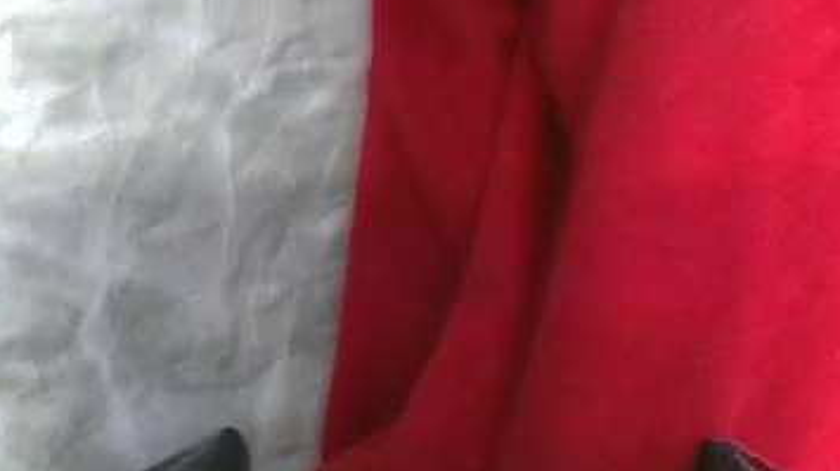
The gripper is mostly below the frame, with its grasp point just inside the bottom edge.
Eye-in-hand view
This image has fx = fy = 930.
Input: So how far away from us is the red cloth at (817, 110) in this picture, in cm? A rough figure will do. Tell me briefly.
Output: Close to 15 cm.
Input: If I wanted my jaws lined up with the red cloth, how far would I slide sideways, in cm? A rough figure will do. Tell me briefly.
Output: For the red cloth: 6 cm to the right.
